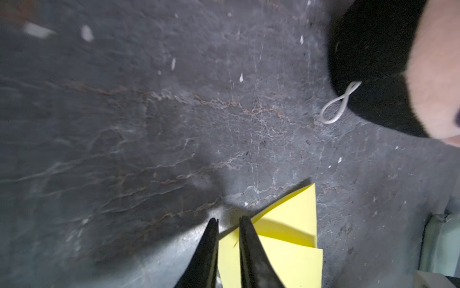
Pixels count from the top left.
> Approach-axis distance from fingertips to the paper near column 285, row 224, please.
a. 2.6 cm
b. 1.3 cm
a
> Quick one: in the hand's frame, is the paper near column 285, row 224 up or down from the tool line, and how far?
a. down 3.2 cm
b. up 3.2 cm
a
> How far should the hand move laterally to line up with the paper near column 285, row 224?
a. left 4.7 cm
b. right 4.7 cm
b
